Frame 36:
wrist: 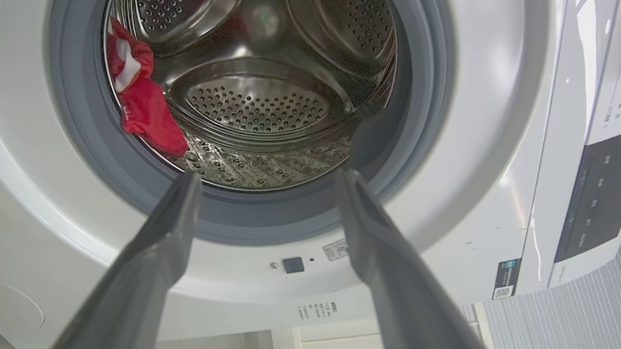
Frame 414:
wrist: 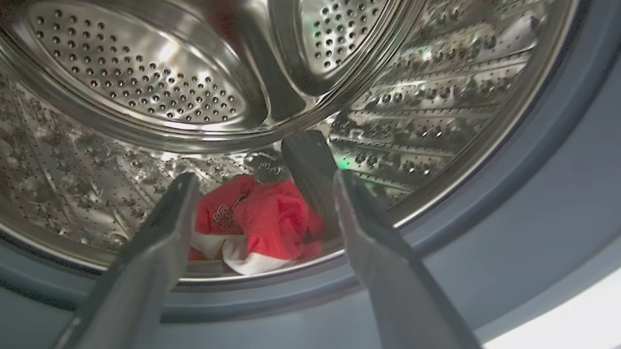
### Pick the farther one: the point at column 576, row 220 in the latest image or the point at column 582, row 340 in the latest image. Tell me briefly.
The point at column 582, row 340 in the latest image is farther.

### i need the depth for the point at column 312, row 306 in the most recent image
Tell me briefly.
Around 10.0 in.

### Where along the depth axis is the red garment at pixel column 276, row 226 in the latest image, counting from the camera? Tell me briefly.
Close to 10.9 in.

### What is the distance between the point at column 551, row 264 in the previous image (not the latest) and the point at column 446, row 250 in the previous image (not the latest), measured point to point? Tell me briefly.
About 5.2 in, straight-line.

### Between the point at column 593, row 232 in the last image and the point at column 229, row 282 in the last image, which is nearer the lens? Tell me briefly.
The point at column 593, row 232 in the last image sits closer.

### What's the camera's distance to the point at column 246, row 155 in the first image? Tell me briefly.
About 28.8 in.

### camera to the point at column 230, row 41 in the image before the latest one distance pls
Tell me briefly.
Maybe 25.1 in.

